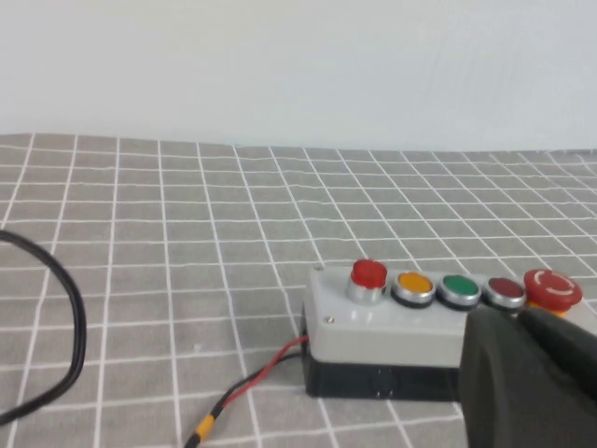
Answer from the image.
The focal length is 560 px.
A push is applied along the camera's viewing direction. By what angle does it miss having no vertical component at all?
30 deg

